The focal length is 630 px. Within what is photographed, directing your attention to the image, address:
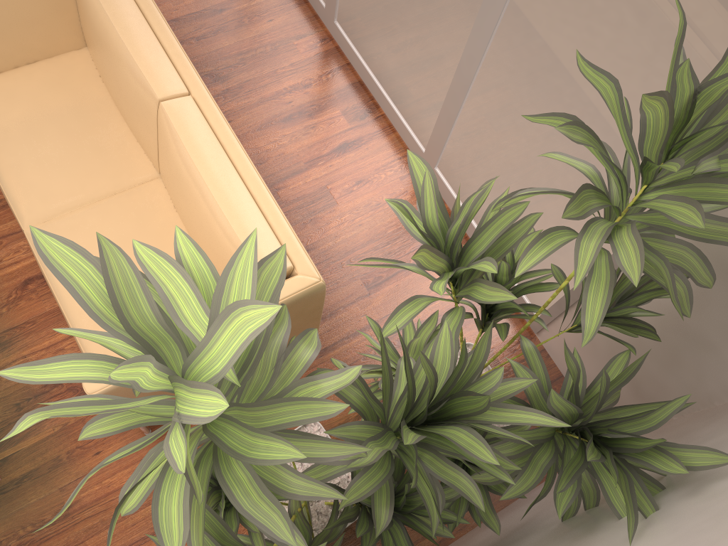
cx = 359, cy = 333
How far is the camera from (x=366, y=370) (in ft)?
7.23

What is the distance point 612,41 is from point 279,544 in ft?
5.71

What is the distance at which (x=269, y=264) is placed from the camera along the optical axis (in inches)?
42.4

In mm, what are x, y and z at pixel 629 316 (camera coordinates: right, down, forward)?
(807, -54, 1874)

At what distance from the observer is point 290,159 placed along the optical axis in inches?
128

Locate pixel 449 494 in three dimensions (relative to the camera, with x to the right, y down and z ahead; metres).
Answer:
(0.29, 0.52, 2.02)

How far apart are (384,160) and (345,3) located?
810 millimetres

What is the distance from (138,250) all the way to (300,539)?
2.04ft

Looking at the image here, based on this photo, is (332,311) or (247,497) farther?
(332,311)

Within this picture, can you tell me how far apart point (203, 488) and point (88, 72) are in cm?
234

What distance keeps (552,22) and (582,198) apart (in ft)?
3.51

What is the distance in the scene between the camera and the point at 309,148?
3.28 meters

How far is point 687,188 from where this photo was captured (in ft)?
4.53

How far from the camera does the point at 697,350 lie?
7.24 feet

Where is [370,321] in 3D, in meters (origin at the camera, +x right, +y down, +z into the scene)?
(0.04, -0.04, 2.26)

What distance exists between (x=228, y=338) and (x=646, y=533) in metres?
1.05

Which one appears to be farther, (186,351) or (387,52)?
(387,52)

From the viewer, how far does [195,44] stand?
3393mm

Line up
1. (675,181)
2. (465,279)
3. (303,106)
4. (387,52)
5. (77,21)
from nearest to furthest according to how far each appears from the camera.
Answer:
(675,181), (465,279), (77,21), (387,52), (303,106)

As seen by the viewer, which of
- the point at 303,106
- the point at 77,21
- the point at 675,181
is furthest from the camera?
the point at 303,106

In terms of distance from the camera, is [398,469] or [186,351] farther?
[398,469]

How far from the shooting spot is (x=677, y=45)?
4.09ft

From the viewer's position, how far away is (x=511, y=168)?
2.64 m
